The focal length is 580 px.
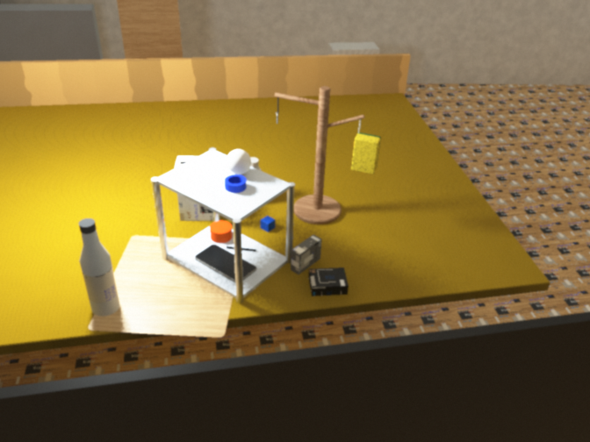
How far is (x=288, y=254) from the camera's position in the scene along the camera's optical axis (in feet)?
4.67

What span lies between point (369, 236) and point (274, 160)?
1.546ft

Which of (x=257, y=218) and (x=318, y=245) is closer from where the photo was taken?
(x=318, y=245)

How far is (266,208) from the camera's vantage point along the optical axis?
1632 millimetres

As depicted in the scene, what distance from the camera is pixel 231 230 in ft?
4.87

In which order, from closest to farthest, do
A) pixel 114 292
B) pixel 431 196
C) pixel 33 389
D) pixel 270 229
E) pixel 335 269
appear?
pixel 33 389, pixel 114 292, pixel 335 269, pixel 270 229, pixel 431 196

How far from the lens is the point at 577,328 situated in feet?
3.33

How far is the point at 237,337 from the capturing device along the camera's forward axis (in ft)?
7.77

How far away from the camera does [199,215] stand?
5.129 feet

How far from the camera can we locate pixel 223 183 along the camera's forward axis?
1306mm

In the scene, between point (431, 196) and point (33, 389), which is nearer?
point (33, 389)

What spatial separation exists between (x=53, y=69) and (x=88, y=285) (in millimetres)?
1115

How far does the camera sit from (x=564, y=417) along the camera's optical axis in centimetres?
118.9

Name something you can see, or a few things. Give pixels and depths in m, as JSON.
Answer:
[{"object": "phone", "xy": [223, 262], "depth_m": 1.410}, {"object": "bottle", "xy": [97, 272], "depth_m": 1.209}, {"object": "ball", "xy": [239, 161], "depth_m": 1.302}]

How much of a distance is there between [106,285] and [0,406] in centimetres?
39.9

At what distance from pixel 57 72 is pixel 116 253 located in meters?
0.92

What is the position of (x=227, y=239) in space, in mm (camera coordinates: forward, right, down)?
(1484, -171, 48)

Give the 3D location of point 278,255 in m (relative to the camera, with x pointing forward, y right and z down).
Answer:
(1.450, -0.040, 0.087)
